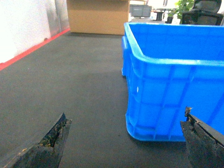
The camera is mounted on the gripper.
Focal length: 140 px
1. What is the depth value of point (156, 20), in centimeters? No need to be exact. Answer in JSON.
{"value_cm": 233}
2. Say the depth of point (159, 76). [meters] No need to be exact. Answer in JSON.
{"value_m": 0.21}
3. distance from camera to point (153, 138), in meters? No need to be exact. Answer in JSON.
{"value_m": 0.28}
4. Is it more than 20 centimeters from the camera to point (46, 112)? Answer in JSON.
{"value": true}
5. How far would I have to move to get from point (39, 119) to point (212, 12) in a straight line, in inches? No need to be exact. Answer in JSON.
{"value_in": 79}
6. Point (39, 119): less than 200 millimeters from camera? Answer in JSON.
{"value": false}
